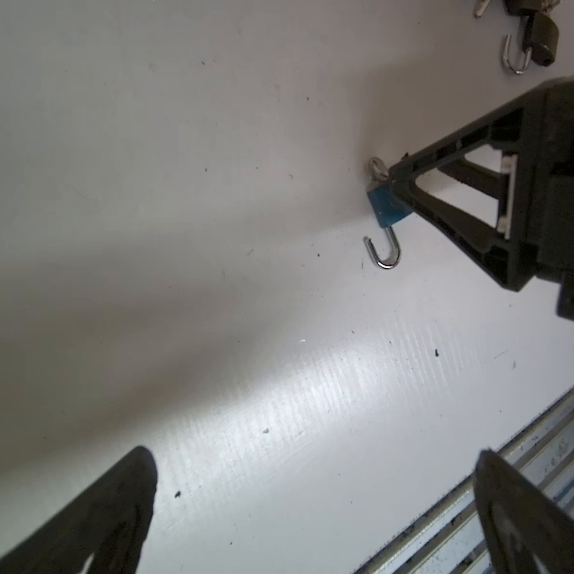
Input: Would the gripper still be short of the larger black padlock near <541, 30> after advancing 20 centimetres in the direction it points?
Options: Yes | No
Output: Yes
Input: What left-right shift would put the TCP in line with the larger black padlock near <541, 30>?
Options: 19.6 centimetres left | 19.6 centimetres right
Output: 19.6 centimetres right
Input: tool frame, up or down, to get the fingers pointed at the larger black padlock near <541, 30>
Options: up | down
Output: up
